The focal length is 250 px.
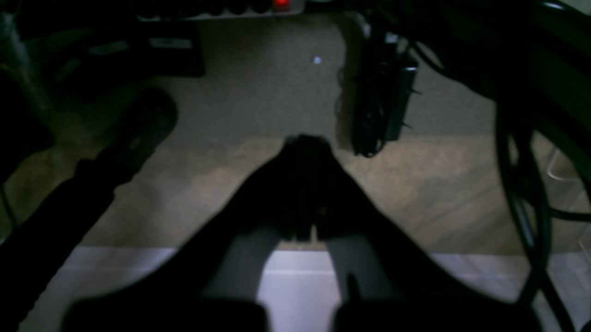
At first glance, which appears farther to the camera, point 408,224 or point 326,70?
point 408,224

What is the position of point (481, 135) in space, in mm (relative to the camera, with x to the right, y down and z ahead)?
(505, -91, 695)

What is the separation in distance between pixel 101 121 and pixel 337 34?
2.032 feet

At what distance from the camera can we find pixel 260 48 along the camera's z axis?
1.844 feet

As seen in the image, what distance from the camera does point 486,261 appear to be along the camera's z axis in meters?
1.006

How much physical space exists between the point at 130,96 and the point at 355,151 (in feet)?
1.891

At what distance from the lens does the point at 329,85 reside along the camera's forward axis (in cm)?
61.2

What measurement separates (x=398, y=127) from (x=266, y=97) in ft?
1.083

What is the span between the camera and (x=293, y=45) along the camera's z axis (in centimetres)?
55.8

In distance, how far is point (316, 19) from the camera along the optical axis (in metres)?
0.524

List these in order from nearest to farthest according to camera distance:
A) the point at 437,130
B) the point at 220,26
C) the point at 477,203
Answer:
the point at 220,26, the point at 437,130, the point at 477,203

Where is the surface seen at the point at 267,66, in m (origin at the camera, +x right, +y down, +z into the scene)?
(-0.078, -0.239, 0.588)

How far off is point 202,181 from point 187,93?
0.297 metres

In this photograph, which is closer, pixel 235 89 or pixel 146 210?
pixel 235 89

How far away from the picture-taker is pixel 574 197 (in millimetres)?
797

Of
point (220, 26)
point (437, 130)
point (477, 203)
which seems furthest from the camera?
point (477, 203)

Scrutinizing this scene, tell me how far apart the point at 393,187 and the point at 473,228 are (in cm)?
40.4

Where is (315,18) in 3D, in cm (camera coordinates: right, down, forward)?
(3.1, -31.5, 52.3)

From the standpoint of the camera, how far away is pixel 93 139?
0.669 metres

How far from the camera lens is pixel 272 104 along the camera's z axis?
2.121 ft

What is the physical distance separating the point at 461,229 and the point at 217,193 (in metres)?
0.901

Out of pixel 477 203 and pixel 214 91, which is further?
pixel 477 203

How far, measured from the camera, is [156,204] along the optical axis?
0.875 meters
